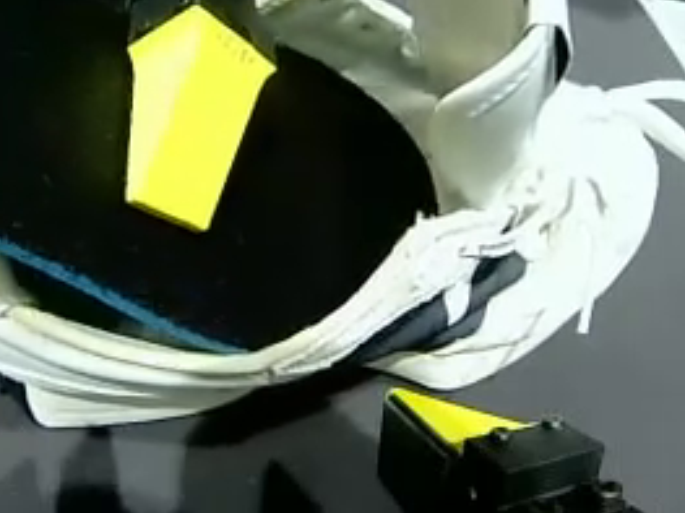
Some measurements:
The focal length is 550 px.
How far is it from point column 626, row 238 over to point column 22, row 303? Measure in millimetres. 214
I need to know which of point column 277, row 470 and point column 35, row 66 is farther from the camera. point column 277, row 470
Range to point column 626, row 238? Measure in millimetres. 206
